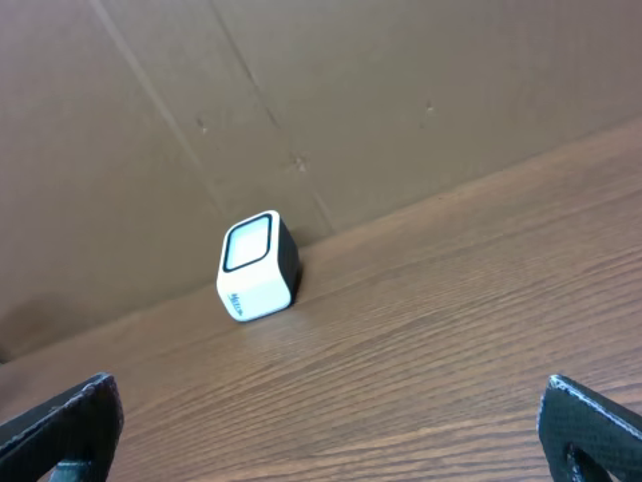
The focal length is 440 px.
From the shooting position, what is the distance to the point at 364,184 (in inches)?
25.09

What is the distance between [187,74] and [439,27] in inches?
13.25

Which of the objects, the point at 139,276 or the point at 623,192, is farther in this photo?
the point at 139,276

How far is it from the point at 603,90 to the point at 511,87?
0.11m

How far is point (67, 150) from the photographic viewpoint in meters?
0.68

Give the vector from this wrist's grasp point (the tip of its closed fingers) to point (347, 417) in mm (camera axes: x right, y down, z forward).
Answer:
(20, 107, 253)

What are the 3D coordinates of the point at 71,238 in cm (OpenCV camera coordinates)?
(-43.6, -0.4, 76.2)

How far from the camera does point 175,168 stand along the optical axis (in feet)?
2.19

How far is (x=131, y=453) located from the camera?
1.447 ft

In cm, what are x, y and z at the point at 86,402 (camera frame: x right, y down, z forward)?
(-4.5, 3.1, 8.4)

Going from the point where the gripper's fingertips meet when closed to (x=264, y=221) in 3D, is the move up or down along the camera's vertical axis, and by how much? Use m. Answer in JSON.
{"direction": "up", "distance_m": 0.061}

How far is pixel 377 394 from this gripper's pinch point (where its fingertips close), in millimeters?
277

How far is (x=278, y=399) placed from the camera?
15.91 inches

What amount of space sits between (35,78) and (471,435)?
0.72m

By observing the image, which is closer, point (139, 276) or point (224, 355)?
point (224, 355)

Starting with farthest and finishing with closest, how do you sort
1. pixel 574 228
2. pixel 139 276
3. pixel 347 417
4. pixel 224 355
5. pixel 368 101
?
pixel 139 276, pixel 368 101, pixel 224 355, pixel 574 228, pixel 347 417

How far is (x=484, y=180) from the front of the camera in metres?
0.59

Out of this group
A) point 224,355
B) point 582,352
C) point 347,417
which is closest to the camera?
point 582,352

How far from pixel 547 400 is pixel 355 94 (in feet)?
1.77

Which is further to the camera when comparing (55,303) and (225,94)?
(55,303)

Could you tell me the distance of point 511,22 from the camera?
0.52m

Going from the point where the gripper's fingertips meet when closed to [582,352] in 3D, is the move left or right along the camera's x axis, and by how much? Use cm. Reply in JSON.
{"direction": "right", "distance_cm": 17.9}

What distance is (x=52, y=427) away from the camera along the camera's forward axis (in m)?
0.07

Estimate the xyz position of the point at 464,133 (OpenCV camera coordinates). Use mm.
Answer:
(195, -146, 584)

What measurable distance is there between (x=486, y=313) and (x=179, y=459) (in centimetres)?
30.5

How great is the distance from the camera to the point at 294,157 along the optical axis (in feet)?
2.08

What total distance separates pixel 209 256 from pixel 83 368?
261mm
